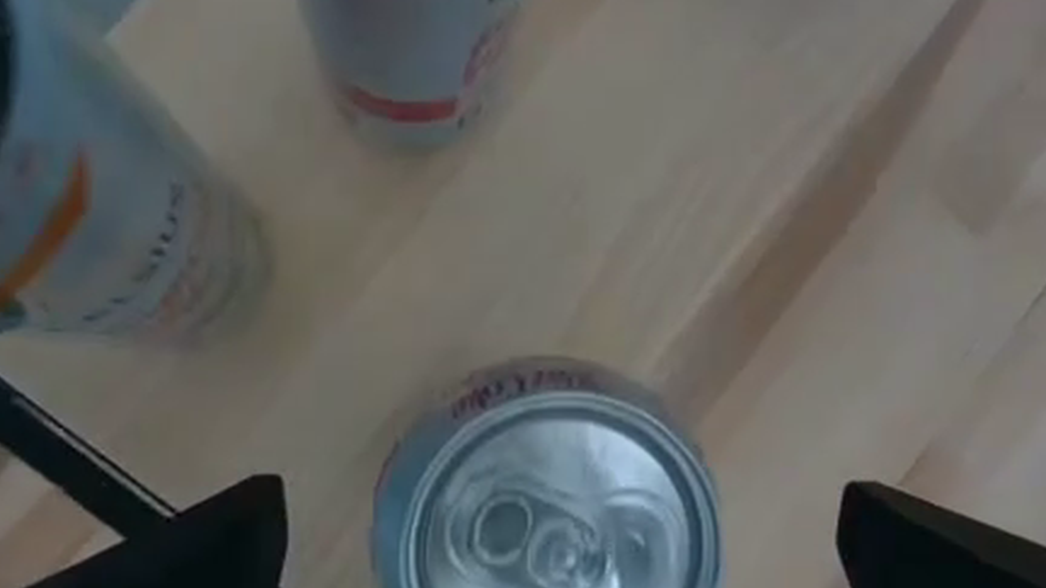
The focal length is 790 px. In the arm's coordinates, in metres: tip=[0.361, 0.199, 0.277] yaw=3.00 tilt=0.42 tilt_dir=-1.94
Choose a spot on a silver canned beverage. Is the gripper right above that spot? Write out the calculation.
Silver canned beverage: pixel (543, 497)
Spot straight below the gripper: (565, 512)
Offset right in the image ~ -0.003 m
Offset up in the image ~ 0.003 m
Image right, in the arm's axes = (cos(yaw), sin(yaw)) = (cos(3.00), sin(3.00)) = (-0.990, 0.141)
Image up, in the arm's axes = (-sin(yaw), cos(yaw)) = (-0.141, -0.990)
Move = offset right * image right + offset up * image up = -0.003 * (-0.990, 0.141) + 0.003 * (-0.141, -0.990) = (0.003, -0.003) m
Goal = tip + move = (0.361, 0.199) + (0.003, -0.003) = (0.364, 0.196) m
Distance to move = sqrt(0.003**2 + (-0.003)**2) = 0.004 m
Lined up (within 0.02 m)? 0.004 < 0.02, so yes
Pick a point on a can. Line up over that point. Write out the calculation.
Can: pixel (407, 6)
Spot straight below the gripper: (565, 512)
Offset right in the image ~ -0.027 m
Offset up in the image ~ 0.094 m
Image right, in the arm's axes = (cos(yaw), sin(yaw)) = (cos(3.00), sin(3.00)) = (-0.990, 0.141)
Image up, in the arm's axes = (-sin(yaw), cos(yaw)) = (-0.141, -0.990)
Move = offset right * image right + offset up * image up = -0.027 * (-0.990, 0.141) + 0.094 * (-0.141, -0.990) = (0.013, -0.097) m
Goal = tip + move = (0.361, 0.199) + (0.013, -0.097) = (0.374, 0.102) m
Distance to move = sqrt(0.013**2 + (-0.097)**2) = 0.098 m
Already lined up (within 0.02 m)? 0.098 >= 0.02, so no
